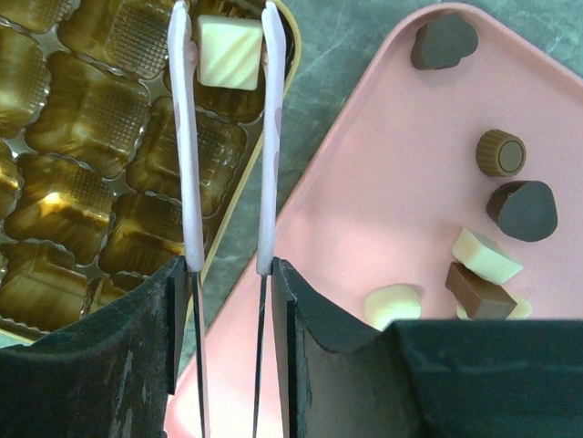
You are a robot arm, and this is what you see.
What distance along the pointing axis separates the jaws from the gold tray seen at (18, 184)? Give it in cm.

4

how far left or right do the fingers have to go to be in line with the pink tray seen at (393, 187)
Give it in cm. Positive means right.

+9

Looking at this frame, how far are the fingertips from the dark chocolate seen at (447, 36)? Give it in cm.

15

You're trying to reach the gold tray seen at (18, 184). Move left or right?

left

